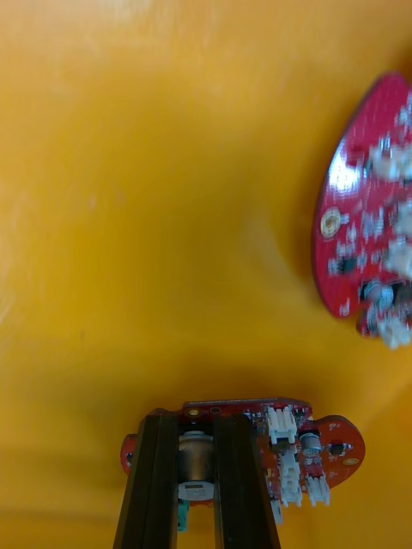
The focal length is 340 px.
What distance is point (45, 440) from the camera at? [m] Around 0.124 metres.
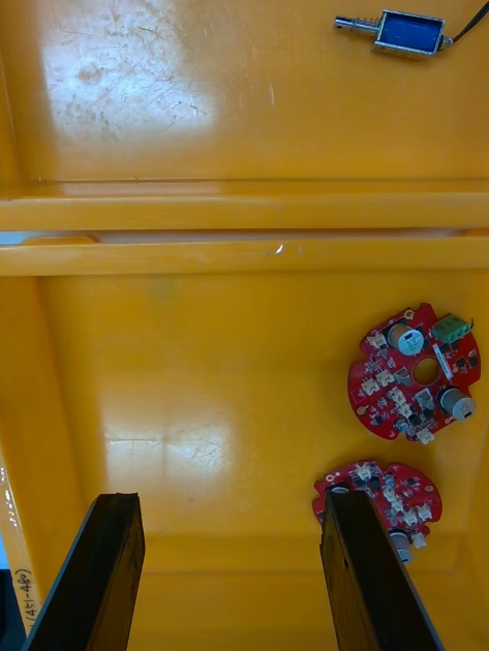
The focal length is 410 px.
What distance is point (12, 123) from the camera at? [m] Around 0.221 metres.
